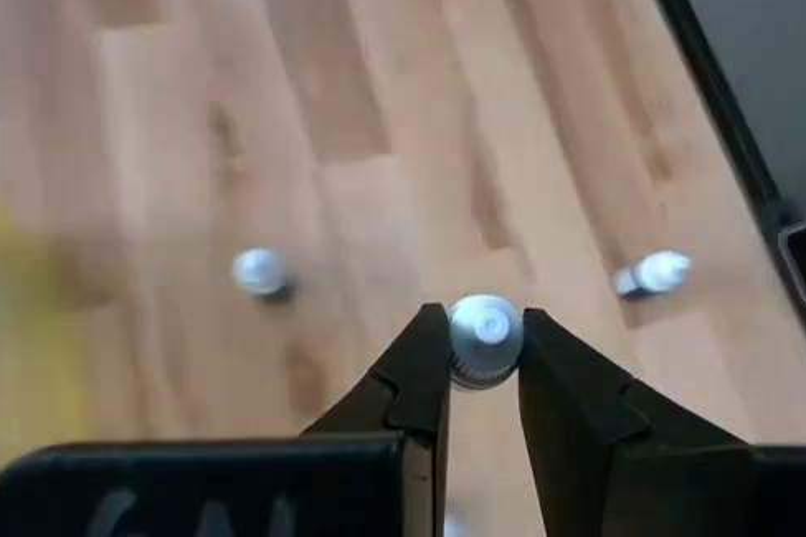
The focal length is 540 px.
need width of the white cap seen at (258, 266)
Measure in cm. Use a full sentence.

The real-world width of the white cap seen at (258, 266) is close to 2.1 cm.

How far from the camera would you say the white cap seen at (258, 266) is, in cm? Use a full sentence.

The white cap seen at (258, 266) is at a depth of 21.0 cm.

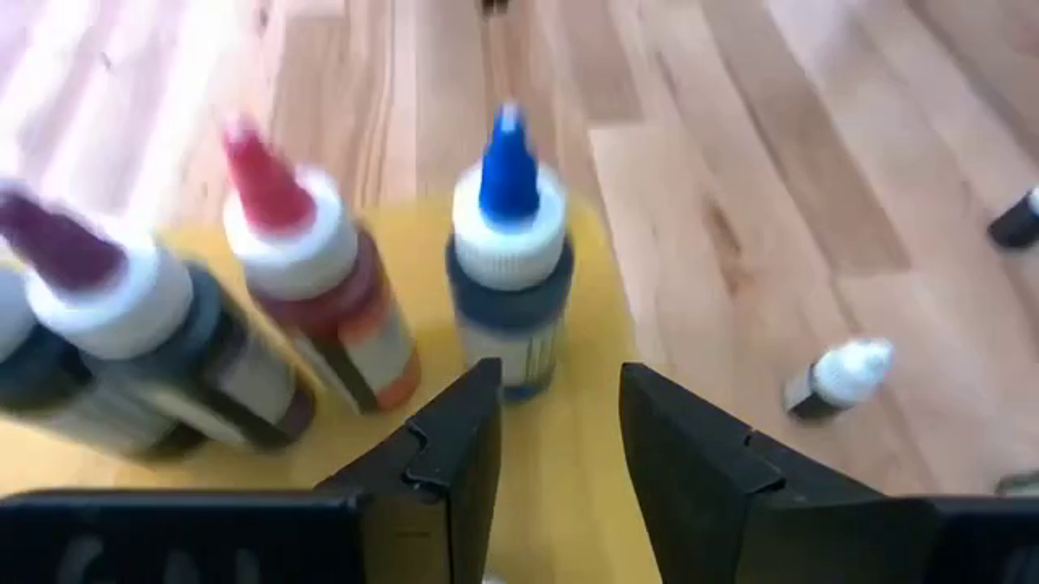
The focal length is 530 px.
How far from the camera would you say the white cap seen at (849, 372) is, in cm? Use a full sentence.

The white cap seen at (849, 372) is at a depth of 16.6 cm.

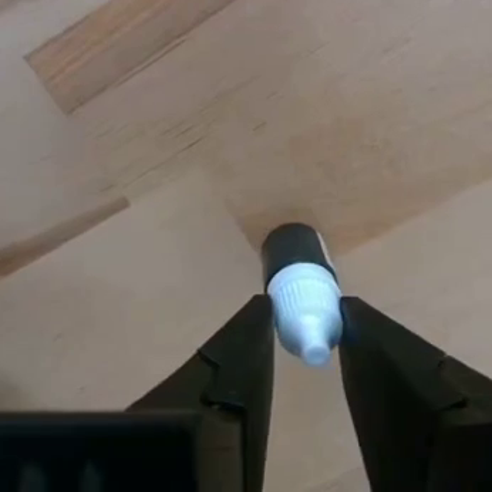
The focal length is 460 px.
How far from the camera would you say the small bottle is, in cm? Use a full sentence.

The small bottle is at a depth of 10.3 cm.

